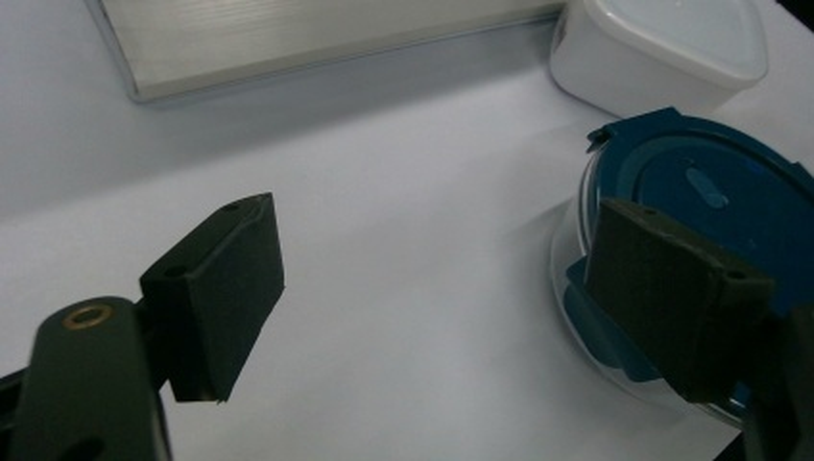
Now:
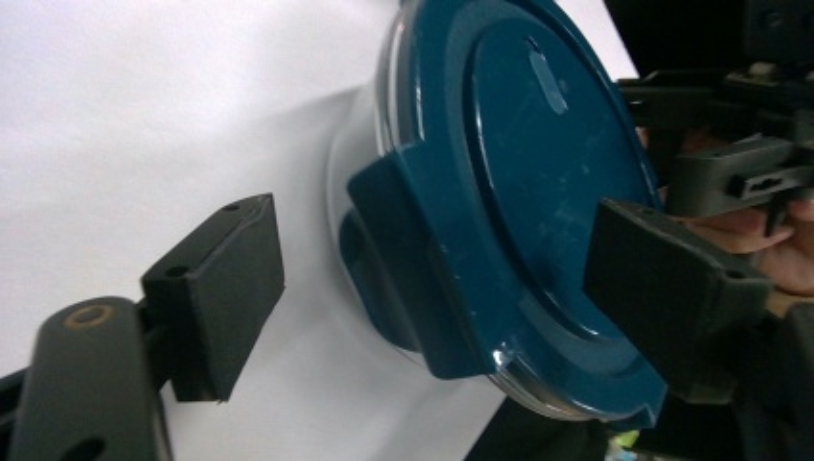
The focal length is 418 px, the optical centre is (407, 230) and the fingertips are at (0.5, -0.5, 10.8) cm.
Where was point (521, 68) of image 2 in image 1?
[677, 182]
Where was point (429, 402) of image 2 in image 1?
[648, 428]
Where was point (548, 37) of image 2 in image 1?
[716, 154]
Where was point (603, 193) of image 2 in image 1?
[772, 263]
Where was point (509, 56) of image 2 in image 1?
[667, 175]
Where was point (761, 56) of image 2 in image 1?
out of view
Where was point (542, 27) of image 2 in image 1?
[713, 148]
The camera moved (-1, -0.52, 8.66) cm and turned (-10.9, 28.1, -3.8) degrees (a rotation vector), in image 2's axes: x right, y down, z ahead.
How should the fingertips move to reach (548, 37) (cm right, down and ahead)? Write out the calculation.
Match in image 1: (716, 154)
Lens distortion: small
Without the rotation = (716, 154) rotated by (10.9, -28.1, 3.8) degrees = (481, 102)
Disparity in x = 481 - 548 = -67 px
Pixels from centre = 481 - 407 = 74 px
Depth = (focal length * move right - pixels from centre * move ahead) / disparity = (418 * (-1) - 74 * 8.66) / (-67) = (-418 - 640.84) / (-67) = -1058.84 / (-67) = 15.8 cm
Right of the camera = (x - centre x) * depth / focal length = (548 - 407) * 15.8 / 418 = 5.3 cm
Down from the camera = (y - centre y) * depth / focal length = (37 - 230) * 15.8 / 418 = -7.3 cm
Offset = (right, down, depth) - fingertips = (5.3, -7.3, 15.8) - (0.5, -0.5, 10.8) = (4.8, -6.8, 5.0) cm
Would closing now pinch that exact spot? no
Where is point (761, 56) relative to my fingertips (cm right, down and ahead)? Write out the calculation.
Match in image 1: out of view, so can't triangulate
Depth by eye ≈ 20.7 cm
Right of the camera ≈ 17.7 cm
Down from the camera ≈ -8.7 cm
Offset = (right, down, depth) - fingertips = (17.7, -8.7, 20.7) - (0.5, -0.5, 10.8) = (17.2, -8.2, 9.9) cm
Would closing now pinch that exact spot? no
